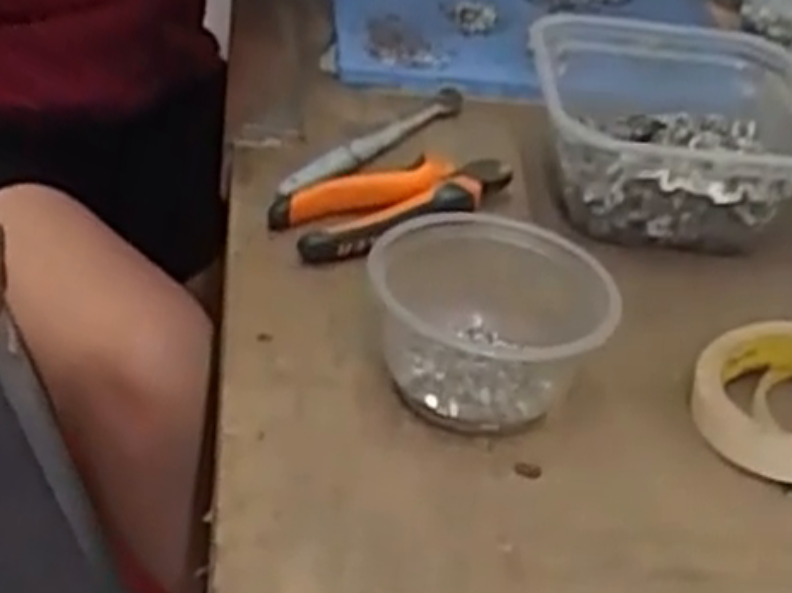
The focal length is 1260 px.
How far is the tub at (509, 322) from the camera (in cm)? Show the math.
Endpoints: (374, 305), (622, 305)
True span ≈ 11.8 cm
Span in pixels = 622 - 374 = 248 px
Distance from the camera = focal length · true span / span in pixels = 1260 · 11.8 / 248 = 60.0 cm
